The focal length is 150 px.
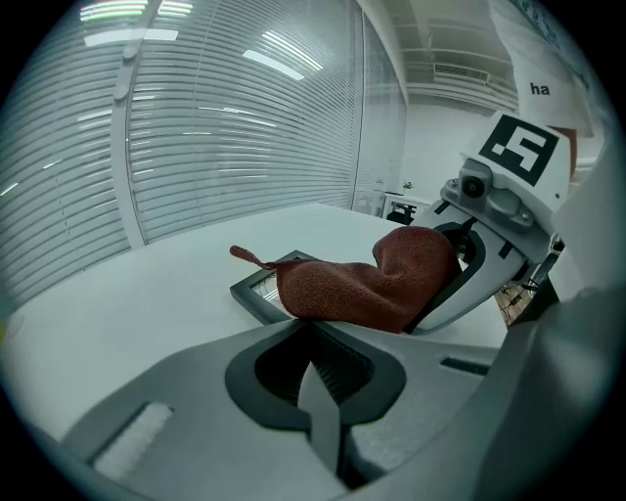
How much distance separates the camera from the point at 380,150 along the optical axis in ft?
3.79

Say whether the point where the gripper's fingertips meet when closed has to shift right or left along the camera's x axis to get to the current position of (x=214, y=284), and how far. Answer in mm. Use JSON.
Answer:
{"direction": "left", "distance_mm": 137}

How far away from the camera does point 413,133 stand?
1.99 m

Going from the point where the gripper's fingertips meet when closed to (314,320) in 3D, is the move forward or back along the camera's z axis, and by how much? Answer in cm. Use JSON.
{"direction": "back", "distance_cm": 2.0}

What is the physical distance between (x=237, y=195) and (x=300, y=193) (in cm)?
27.3

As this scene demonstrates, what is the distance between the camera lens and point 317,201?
0.70 meters

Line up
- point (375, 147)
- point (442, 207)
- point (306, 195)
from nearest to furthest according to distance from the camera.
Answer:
1. point (442, 207)
2. point (306, 195)
3. point (375, 147)

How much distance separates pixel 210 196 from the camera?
0.33m

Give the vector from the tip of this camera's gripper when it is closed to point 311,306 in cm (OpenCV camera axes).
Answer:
(-0.9, -1.7, -2.1)

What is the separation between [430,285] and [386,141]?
1.75m

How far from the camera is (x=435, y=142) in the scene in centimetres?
186.6

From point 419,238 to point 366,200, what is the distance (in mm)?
1316

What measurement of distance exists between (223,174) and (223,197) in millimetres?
61

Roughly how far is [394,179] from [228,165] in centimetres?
248.0

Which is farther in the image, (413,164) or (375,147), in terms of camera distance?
(413,164)

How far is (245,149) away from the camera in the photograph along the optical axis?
13.87 inches

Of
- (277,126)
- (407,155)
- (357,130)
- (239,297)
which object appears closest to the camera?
(239,297)

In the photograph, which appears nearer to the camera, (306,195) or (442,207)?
(442,207)

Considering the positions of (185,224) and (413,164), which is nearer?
(185,224)

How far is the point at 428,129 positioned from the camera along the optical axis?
1.84 meters

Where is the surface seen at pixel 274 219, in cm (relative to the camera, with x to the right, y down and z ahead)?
(-11.1, -8.2, 40.5)

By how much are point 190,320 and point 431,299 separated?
0.722 ft

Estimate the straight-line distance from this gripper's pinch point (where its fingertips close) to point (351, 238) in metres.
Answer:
0.26

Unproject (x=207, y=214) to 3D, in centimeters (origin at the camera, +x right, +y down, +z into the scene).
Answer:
(-28.3, -9.0, 34.0)

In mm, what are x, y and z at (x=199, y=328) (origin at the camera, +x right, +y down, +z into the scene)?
(-112, 78, 112)

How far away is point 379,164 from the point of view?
4.130ft

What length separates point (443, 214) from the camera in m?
0.11
